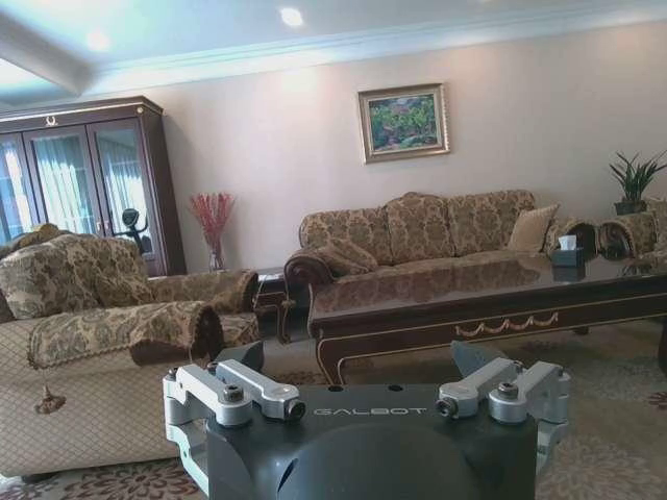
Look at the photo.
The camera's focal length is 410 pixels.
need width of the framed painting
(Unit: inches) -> 30.1 inches.
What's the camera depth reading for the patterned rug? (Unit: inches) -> 56.1 inches.
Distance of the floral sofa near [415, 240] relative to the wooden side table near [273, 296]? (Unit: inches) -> 51.7 inches.
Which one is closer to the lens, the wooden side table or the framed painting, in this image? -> The wooden side table.
